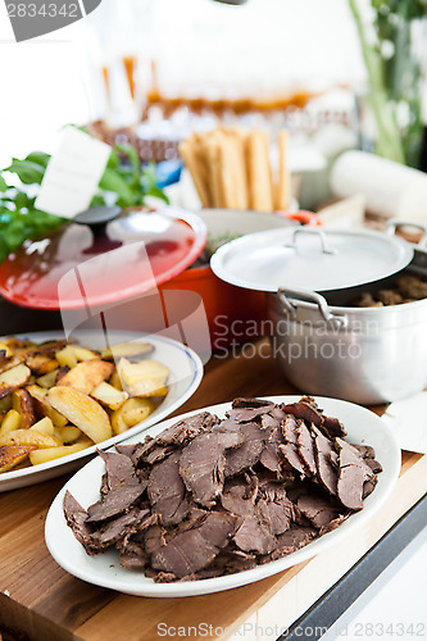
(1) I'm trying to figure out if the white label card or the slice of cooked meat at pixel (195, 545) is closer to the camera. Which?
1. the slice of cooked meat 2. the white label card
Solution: 1.
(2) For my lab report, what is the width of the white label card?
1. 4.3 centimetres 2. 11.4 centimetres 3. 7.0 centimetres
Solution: 3.
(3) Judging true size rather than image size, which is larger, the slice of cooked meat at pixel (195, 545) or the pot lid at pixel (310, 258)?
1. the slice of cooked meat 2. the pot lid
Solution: 2.
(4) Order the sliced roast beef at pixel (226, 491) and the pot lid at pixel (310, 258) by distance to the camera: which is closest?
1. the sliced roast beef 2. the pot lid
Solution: 1.
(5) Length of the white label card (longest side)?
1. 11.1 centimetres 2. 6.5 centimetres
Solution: 1.
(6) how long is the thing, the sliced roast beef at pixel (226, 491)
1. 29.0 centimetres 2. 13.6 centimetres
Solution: 1.
